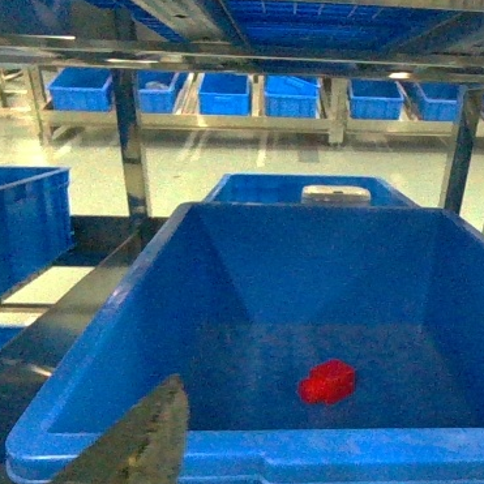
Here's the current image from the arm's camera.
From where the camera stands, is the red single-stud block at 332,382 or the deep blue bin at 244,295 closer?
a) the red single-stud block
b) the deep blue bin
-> a
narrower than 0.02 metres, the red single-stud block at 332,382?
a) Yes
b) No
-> b
